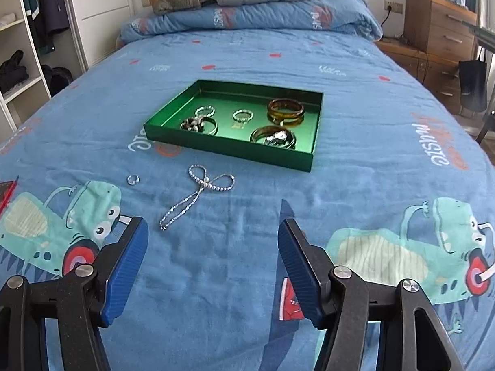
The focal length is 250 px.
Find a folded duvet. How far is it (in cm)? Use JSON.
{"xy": [248, 14], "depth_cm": 121.5}
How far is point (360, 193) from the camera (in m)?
0.307
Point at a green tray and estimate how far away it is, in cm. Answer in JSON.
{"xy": [305, 159], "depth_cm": 34.2}
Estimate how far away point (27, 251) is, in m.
0.293
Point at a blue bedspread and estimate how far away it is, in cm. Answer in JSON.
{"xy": [349, 74], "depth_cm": 66.3}
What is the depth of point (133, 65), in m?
0.915
